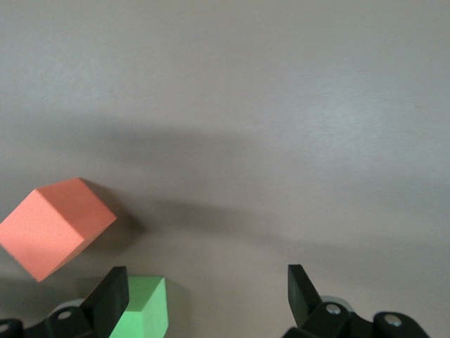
Prompt: If the gripper pushed the orange block at (60, 218) sideways away from itself, which way would the orange block at (60, 218) slide, left or right, from the camera's view?
Response: Left

Prompt: After rotating this photo by 360 degrees, is the orange block at (60, 218) to the right or left of the green block at (144, 320)?
Response: Left

Prompt: With the picture turned half a revolution, where would the gripper lie relative to the green block at (144, 320), right or left?
Response: Left

